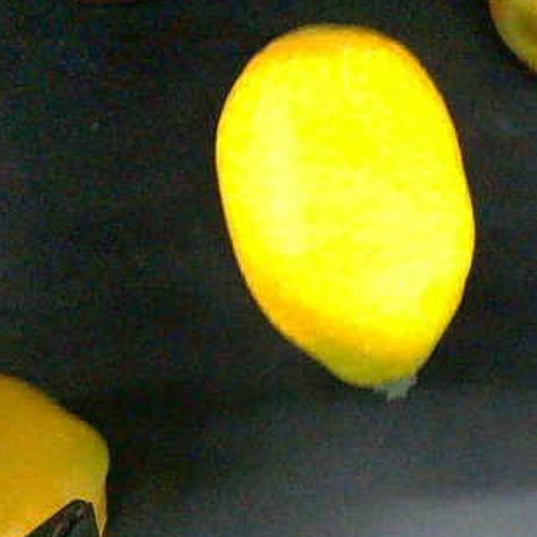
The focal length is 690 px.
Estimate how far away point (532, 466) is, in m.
0.18
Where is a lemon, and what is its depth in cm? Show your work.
Pixel: (346, 202)
Endpoints: (230, 237), (468, 187)
Apparent span = sqrt((468 - 230)**2 + (237 - 187)**2) = 243 px
Real span ~ 5.1 cm
Depth = focal length * real span / apparent span = 690 * 5.1 / 243 = 14.5 cm
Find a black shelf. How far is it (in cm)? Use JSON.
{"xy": [282, 520], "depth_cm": 18.3}
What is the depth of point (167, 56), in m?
0.19
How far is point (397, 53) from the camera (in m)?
0.14
